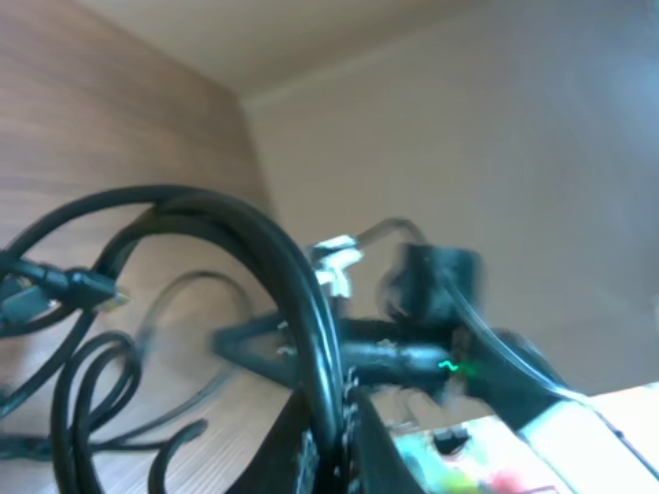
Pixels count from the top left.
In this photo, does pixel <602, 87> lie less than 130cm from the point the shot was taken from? yes
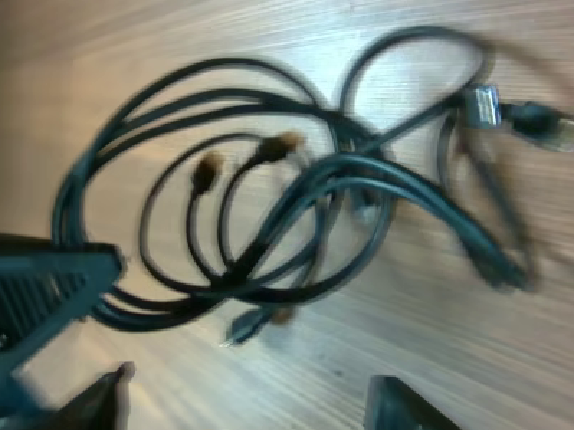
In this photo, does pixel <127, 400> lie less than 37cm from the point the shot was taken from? no
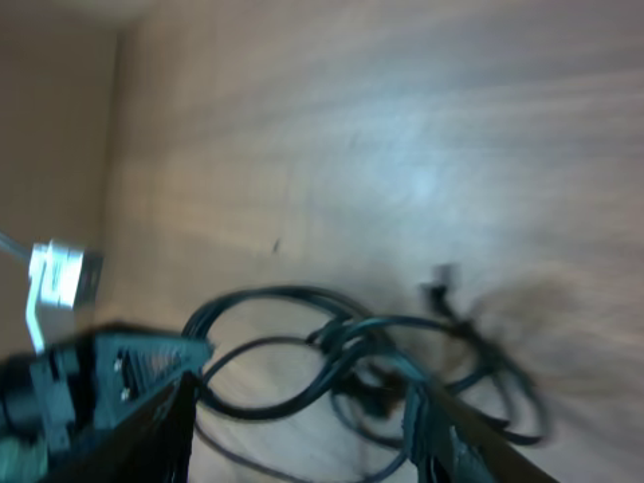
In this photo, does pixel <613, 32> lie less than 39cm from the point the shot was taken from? yes
